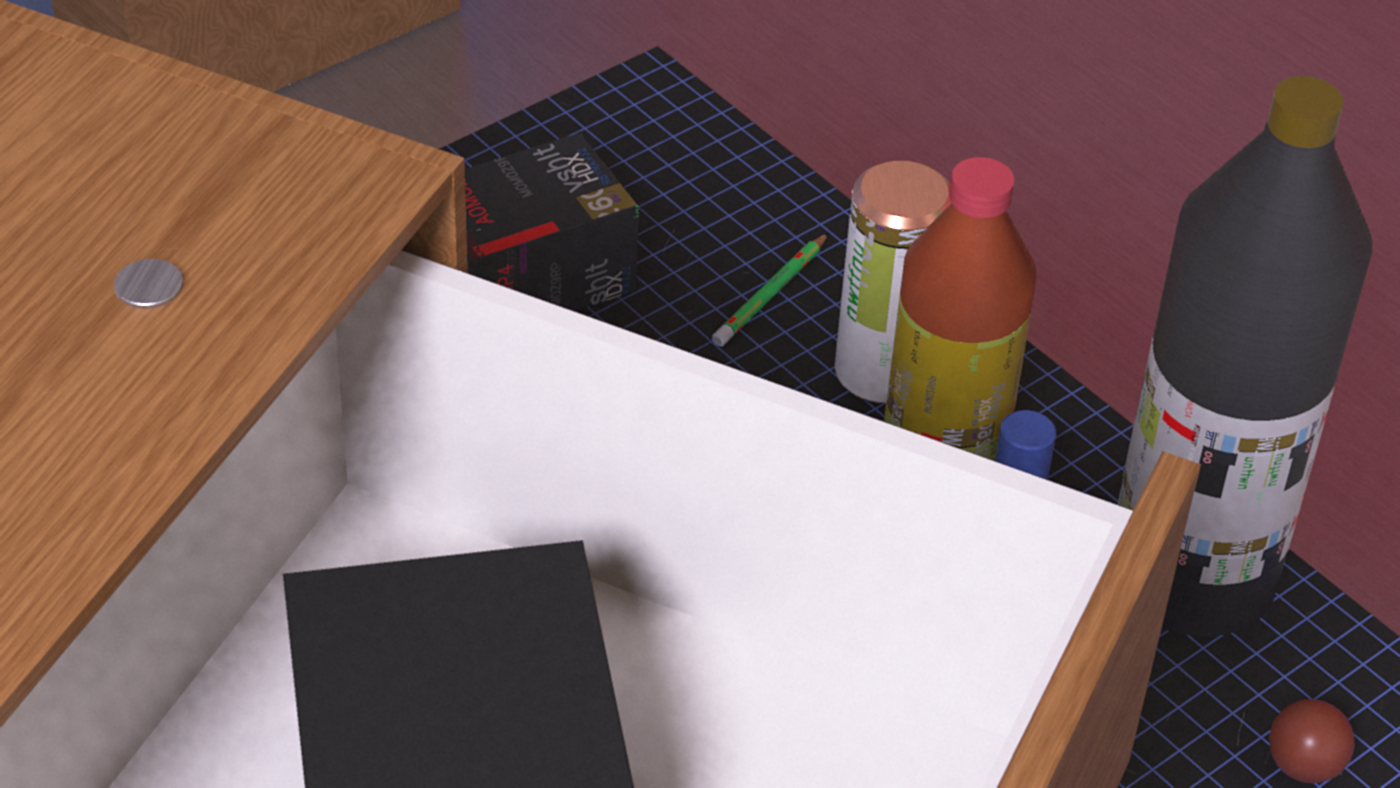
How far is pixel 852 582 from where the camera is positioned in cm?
90.3

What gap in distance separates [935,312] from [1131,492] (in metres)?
0.132

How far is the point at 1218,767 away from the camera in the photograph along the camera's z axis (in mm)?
1323

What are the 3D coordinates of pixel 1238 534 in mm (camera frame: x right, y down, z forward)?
(261, 68, 1327)

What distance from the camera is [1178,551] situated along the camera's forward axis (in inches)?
33.00

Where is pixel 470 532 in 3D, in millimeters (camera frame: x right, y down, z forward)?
(-82, 49, 976)

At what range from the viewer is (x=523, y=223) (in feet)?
4.878

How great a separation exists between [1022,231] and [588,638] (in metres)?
2.115

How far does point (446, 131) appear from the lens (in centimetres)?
299.6

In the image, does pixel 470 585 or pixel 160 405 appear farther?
pixel 470 585

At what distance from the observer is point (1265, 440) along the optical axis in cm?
128.1

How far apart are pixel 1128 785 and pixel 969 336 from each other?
0.231m

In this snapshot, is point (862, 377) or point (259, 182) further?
point (862, 377)

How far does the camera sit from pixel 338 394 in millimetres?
957

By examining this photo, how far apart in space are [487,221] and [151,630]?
2.070 feet

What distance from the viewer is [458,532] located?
97.6 cm

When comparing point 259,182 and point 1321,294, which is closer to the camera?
point 259,182
